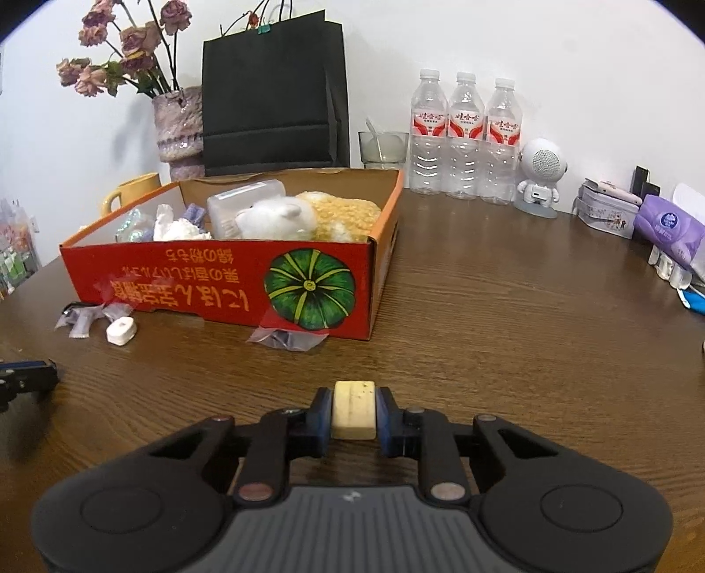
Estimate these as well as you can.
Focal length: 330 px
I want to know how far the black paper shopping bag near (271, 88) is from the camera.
42.4 cm.

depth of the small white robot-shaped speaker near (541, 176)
43.9 cm.

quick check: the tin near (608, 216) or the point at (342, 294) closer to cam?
The point at (342, 294).

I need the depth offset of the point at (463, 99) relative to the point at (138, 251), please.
21.9 cm.

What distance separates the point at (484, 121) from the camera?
43.5 cm.

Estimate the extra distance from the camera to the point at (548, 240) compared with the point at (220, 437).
30.0 cm.

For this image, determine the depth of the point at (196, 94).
47.1 cm.

